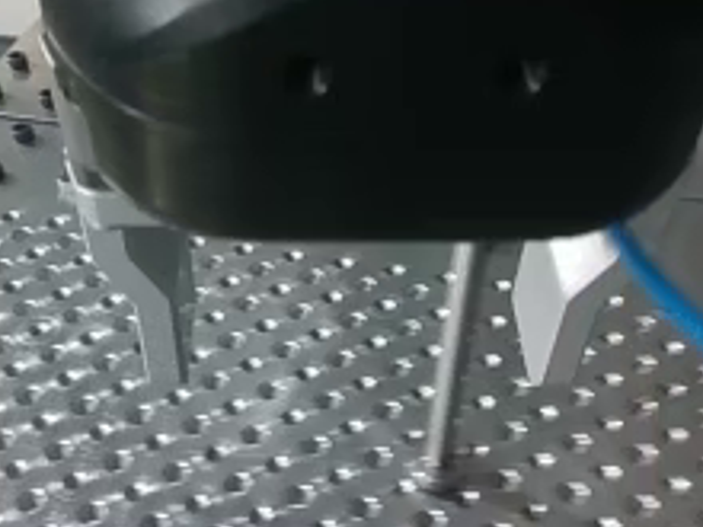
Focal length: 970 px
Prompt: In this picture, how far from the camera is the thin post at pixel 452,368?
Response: about 26.9 centimetres

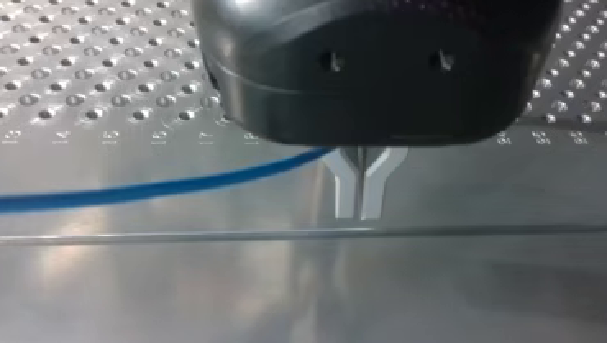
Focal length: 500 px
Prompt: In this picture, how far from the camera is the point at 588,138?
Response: about 24.3 centimetres

